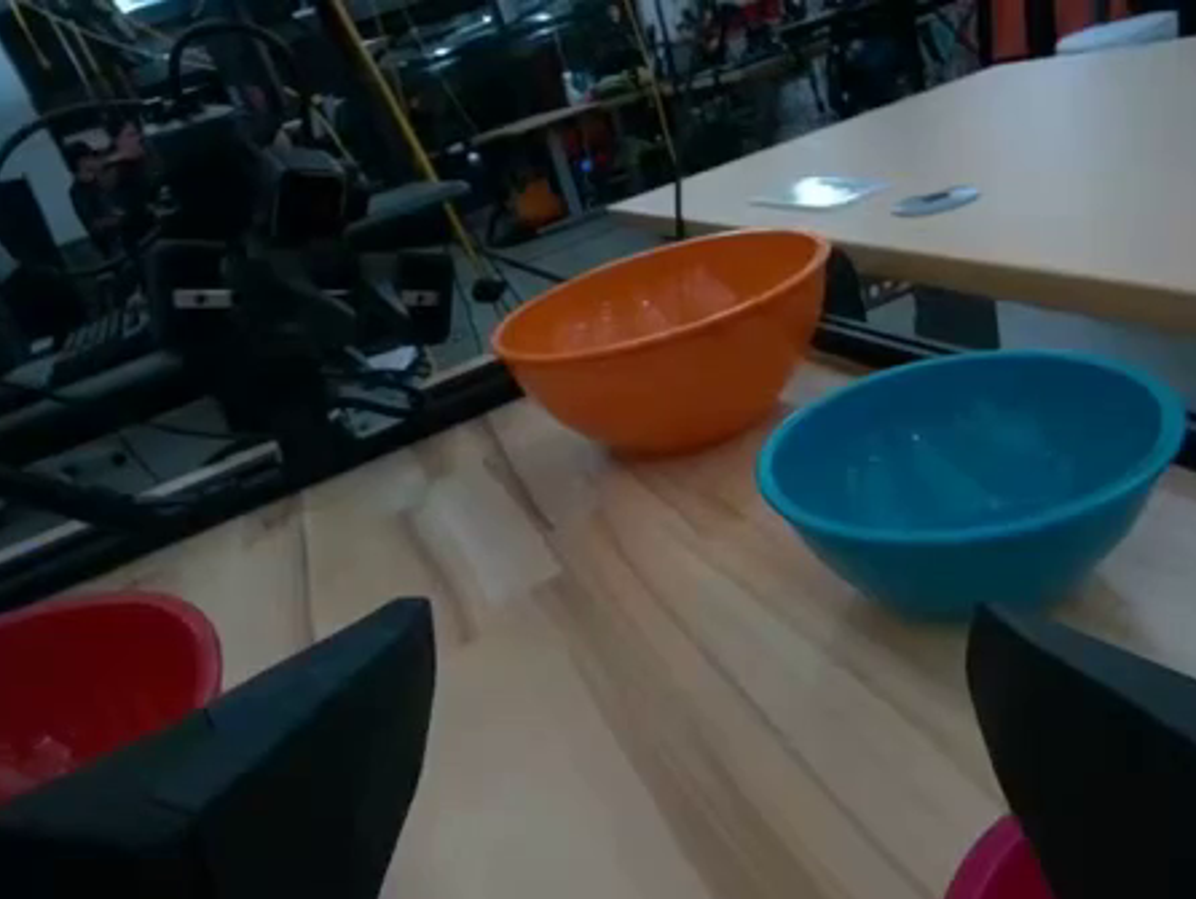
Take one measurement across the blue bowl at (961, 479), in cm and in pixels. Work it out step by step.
Actual size ≈ 12.5 cm
Edges: (776, 508), (1170, 459)
Size in pixels = √((1170 - 776)² + (508 - 459)²) = 397 px
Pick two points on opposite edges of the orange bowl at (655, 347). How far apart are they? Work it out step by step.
Actual size ≈ 18.0 cm
Edges: (530, 393), (822, 302)
Size in pixels = √((822 - 530)² + (393 - 302)²) = 306 px
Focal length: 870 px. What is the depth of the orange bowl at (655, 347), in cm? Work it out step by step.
Depth = focal length × actual size / size in pixels = 870 × 18.0 / 306 = 51.2 cm
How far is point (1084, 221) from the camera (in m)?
0.595
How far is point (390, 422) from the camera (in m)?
0.732
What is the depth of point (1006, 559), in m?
0.279
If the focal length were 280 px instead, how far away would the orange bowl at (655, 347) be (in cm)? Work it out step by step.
Depth = focal length × actual size / size in pixels = 280 × 18.0 / 306 = 16.5 cm
